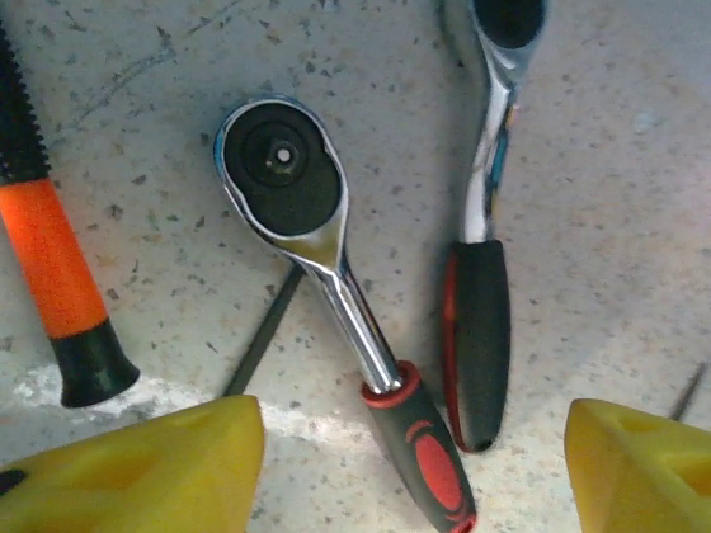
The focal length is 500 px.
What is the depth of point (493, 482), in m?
0.18
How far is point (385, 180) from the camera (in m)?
0.14
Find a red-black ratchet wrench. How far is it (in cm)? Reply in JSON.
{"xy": [277, 164], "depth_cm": 11.1}
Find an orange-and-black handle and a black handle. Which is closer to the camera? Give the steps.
Orange-and-black handle: pixel (97, 371), depth ≈ 10.6 cm
Black handle: pixel (419, 440), depth ≈ 14.3 cm
Depths: 10.6 < 14.3
Answer: orange-and-black handle
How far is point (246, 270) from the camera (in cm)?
12.8
